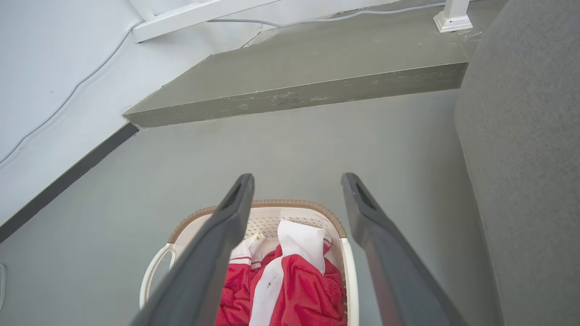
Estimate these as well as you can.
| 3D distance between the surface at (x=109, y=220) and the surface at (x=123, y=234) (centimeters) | 9 |
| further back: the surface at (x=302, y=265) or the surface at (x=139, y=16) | surface at (x=139, y=16) |
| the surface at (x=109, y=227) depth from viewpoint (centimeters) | 59 |
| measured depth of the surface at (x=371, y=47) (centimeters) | 57 |
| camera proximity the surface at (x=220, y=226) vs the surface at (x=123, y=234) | surface at (x=220, y=226) |
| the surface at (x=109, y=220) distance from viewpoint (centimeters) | 60 |
